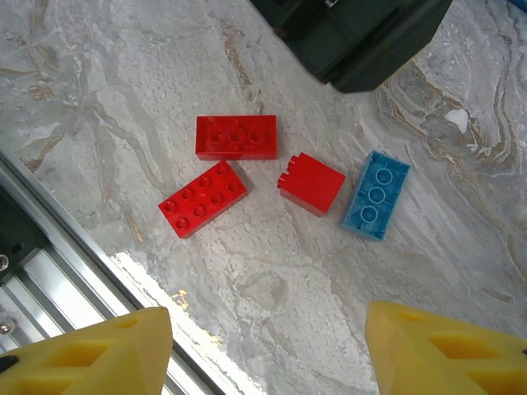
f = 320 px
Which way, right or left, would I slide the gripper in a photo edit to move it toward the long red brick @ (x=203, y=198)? left
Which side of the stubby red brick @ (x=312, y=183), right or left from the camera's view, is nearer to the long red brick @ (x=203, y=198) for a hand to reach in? left
